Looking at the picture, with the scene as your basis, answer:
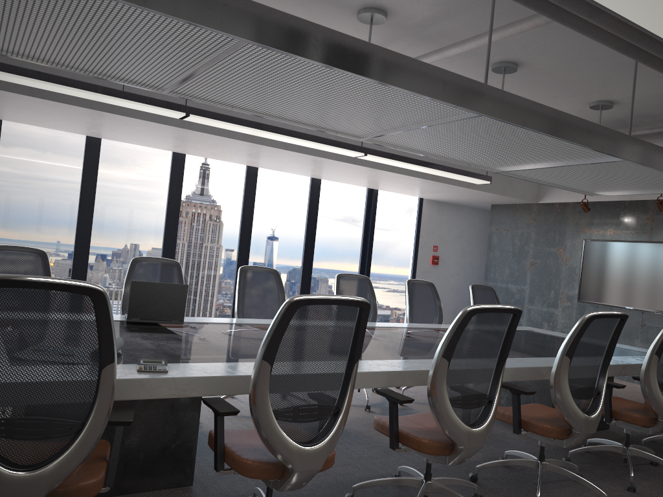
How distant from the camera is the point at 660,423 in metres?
3.85

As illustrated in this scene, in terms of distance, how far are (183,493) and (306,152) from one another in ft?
15.7

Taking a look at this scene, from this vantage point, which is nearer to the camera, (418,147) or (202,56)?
(202,56)

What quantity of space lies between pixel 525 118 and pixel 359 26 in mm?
1943

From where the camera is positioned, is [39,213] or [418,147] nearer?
[418,147]

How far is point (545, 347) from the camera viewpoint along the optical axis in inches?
186

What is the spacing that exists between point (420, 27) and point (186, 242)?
188 inches

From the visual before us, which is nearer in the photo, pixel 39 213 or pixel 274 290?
pixel 274 290

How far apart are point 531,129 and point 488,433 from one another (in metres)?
2.06

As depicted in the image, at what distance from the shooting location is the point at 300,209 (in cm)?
932

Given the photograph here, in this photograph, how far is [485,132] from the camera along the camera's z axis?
4132 mm

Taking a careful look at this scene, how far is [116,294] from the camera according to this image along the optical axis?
25.7 ft

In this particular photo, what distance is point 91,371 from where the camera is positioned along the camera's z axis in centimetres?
194

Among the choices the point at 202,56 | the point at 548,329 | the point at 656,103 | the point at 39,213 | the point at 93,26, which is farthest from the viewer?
the point at 548,329

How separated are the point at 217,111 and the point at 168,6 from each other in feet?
13.1

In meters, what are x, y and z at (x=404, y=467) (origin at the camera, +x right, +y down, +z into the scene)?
(0.42, 1.28, 3.35)

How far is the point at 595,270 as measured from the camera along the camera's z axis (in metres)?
8.39

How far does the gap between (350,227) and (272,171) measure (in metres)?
1.73

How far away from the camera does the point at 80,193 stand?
296 inches

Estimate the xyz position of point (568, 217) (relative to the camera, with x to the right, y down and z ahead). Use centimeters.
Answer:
(371, -48, 897)

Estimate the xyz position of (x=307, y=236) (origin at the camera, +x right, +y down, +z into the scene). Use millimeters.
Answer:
(-386, -196, 9388)

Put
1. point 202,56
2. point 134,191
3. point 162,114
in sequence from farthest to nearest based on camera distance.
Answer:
point 134,191
point 162,114
point 202,56

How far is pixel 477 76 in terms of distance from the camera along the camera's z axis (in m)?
6.03
